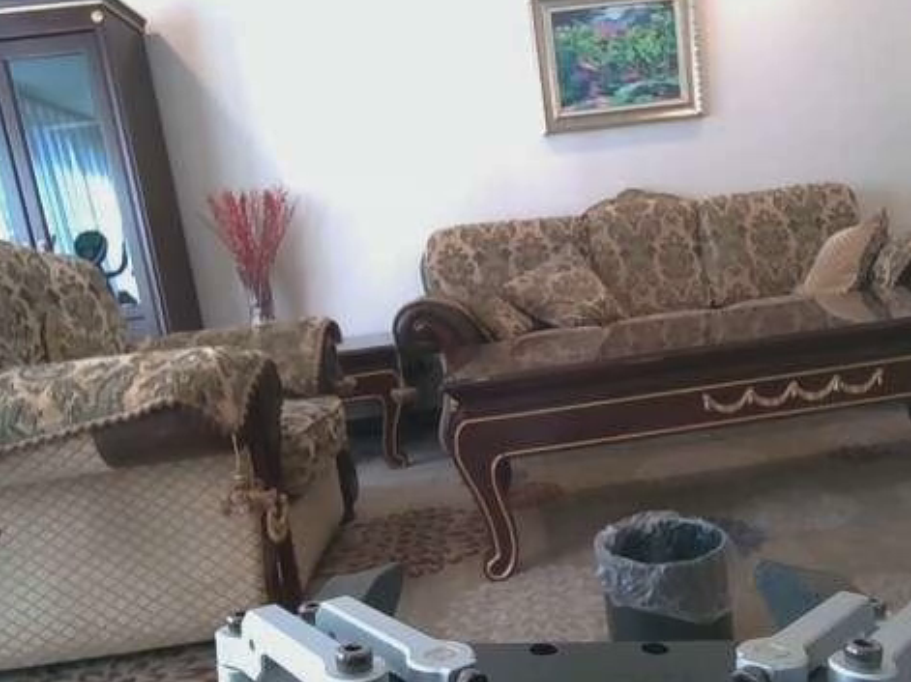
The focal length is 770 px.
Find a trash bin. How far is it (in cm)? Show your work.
Location: (666, 576)
Opposite edges: (598, 575), (732, 575)
Size in pixels = 732 − 598 = 134 px
True size ≈ 21.6 cm
Distance from the camera = focal length × true size ÷ size in pixels = 770 × 21.6 ÷ 134 = 124.1 cm
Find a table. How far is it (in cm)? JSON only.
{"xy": [792, 342], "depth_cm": 180.7}
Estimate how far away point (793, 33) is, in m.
3.702
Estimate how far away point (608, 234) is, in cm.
352.6
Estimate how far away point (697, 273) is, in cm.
354.9
